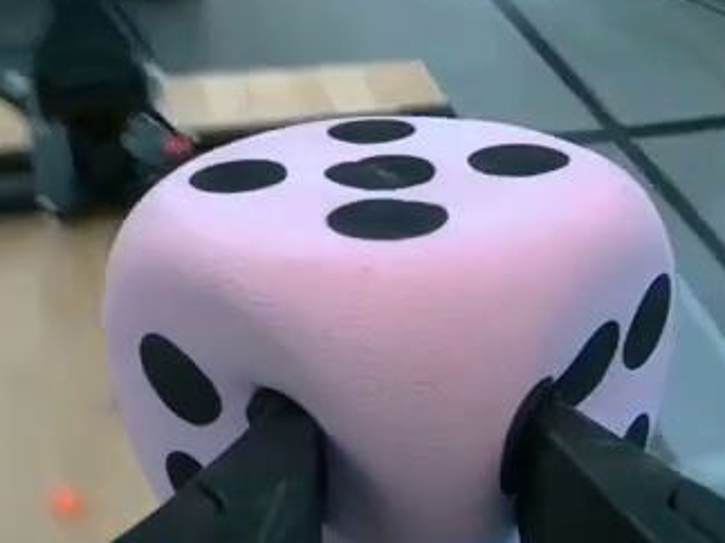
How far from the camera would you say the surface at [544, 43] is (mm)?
2699 millimeters.
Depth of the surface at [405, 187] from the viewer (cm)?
11.0 centimeters.
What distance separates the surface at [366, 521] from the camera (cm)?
9.3 centimeters.
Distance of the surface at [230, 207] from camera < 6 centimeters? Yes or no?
No.
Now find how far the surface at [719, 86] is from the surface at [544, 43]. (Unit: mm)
659 millimeters.
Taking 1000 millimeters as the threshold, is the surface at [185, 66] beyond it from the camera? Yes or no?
Yes.
